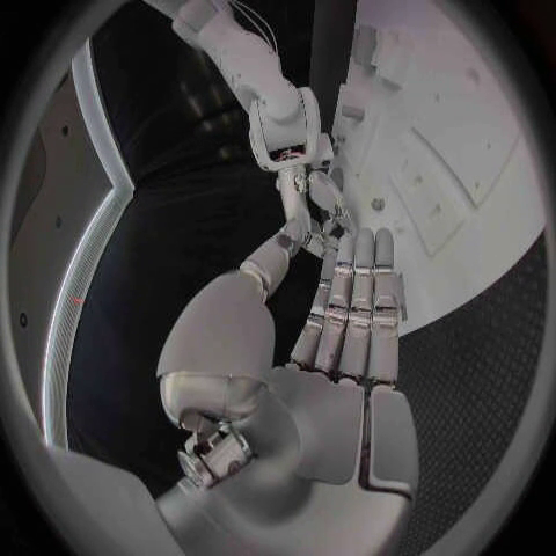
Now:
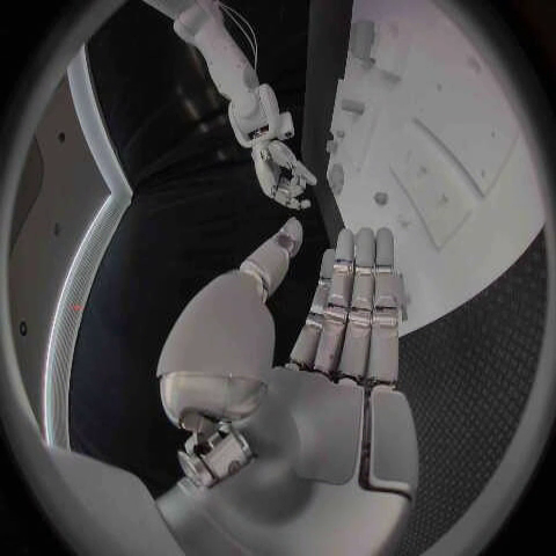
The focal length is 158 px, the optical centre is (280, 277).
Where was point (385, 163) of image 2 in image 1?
[382, 170]
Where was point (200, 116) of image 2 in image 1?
[204, 114]
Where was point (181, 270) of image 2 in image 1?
[180, 267]
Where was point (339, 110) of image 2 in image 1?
[340, 115]
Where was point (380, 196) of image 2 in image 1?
[377, 202]
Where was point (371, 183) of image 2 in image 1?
[369, 189]
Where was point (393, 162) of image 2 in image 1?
[390, 170]
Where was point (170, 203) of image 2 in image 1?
[171, 200]
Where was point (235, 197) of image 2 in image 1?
[236, 196]
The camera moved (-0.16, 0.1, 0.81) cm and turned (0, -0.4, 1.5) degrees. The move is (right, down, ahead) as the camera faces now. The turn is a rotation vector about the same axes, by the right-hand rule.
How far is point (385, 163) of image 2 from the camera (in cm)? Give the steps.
Match in image 1: (382, 170)
Lens distortion: too large to triangulate
Depth by eye ~ 17.8 cm
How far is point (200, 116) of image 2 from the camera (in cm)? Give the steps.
Match in image 1: (204, 114)
Lens distortion: too large to triangulate
Depth by eye ~ 95.4 cm
